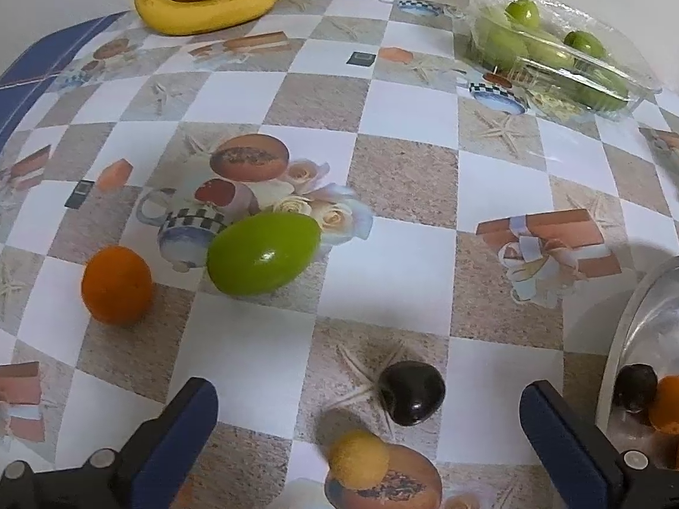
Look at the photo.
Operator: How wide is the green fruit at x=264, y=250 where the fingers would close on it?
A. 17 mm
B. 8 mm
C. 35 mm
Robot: C. 35 mm
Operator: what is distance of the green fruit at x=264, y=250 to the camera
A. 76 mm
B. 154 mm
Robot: B. 154 mm
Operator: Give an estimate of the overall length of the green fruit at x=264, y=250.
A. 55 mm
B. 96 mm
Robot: A. 55 mm
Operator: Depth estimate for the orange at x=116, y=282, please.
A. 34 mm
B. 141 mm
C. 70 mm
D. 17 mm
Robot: B. 141 mm
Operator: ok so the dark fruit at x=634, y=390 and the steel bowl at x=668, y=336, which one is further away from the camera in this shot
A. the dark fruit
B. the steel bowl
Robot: B. the steel bowl
